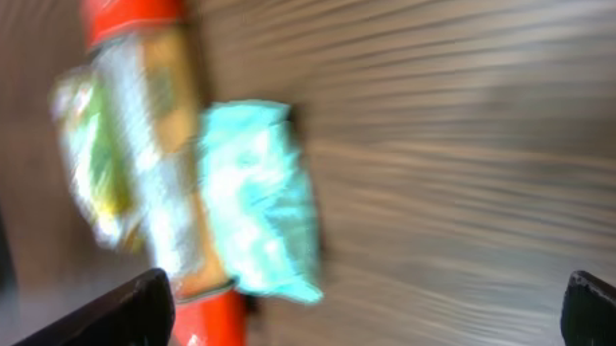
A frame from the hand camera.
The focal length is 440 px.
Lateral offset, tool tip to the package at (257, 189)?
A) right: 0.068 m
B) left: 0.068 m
B)
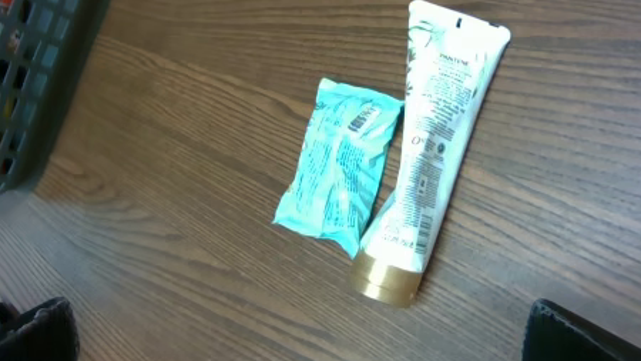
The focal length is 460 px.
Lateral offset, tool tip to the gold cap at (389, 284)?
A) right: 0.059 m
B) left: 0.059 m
A)
